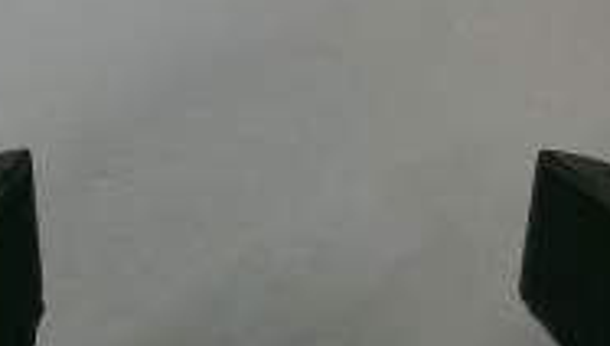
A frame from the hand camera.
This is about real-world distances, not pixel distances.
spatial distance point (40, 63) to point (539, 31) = 116 millimetres
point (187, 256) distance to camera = 138 millimetres
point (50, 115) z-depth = 152 millimetres
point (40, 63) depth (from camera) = 159 millimetres
